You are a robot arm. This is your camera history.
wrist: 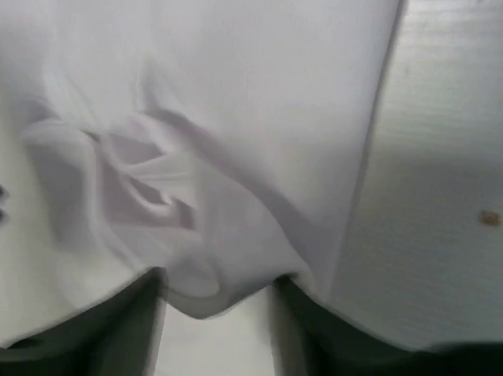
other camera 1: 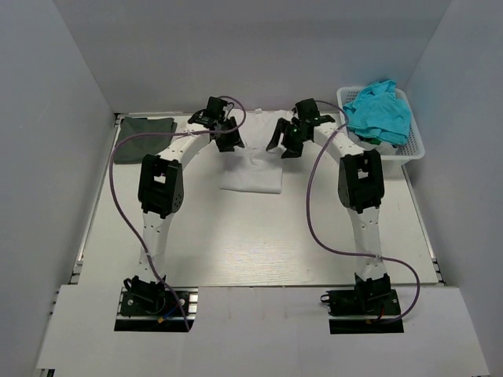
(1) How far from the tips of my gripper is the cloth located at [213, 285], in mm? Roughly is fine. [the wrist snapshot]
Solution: The gap between the jaw tips and the cloth located at [213, 285] is about 16mm.
